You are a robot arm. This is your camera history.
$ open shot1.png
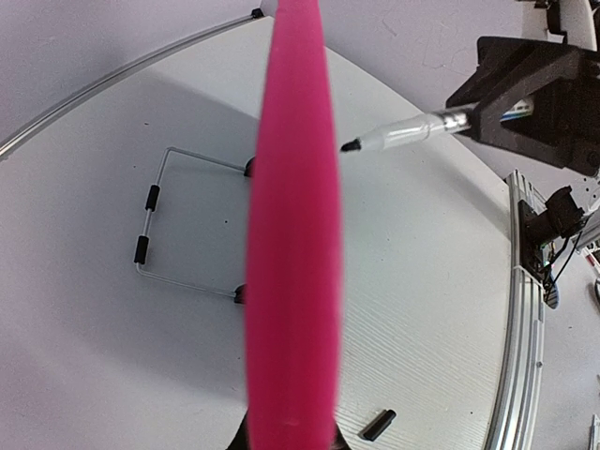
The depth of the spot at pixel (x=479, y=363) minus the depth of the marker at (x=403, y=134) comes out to 25.0 centimeters.
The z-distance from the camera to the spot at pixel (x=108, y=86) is 38.8 centimeters.
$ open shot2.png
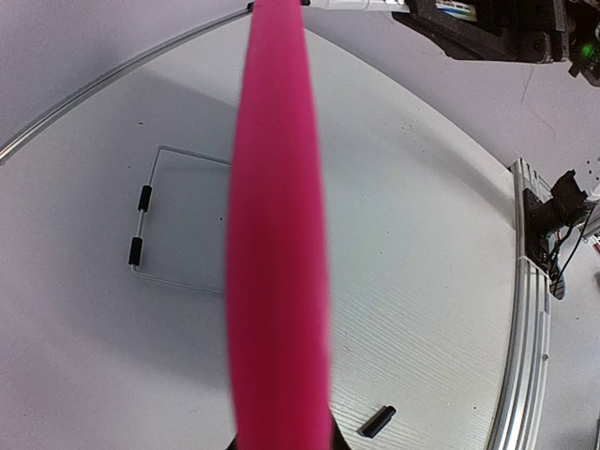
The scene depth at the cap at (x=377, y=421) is 26.9 centimeters.
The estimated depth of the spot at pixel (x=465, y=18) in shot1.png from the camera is 48.8 centimeters.
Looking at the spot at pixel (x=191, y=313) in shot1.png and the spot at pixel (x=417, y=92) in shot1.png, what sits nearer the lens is the spot at pixel (x=191, y=313) in shot1.png.
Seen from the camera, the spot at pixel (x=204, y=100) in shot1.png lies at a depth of 42.7 centimeters.
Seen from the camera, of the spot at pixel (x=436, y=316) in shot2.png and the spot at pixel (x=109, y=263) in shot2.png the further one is the spot at pixel (x=436, y=316) in shot2.png.
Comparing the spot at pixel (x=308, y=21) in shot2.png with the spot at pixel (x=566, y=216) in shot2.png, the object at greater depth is the spot at pixel (x=308, y=21) in shot2.png.
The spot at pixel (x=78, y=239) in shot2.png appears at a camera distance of 27.4 centimeters.
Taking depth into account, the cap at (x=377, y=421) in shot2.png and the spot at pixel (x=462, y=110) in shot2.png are 64.6 centimeters apart.
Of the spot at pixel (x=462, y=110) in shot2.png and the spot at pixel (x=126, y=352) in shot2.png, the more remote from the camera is the spot at pixel (x=462, y=110) in shot2.png.
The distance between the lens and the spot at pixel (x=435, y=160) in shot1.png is 55.8 centimeters.
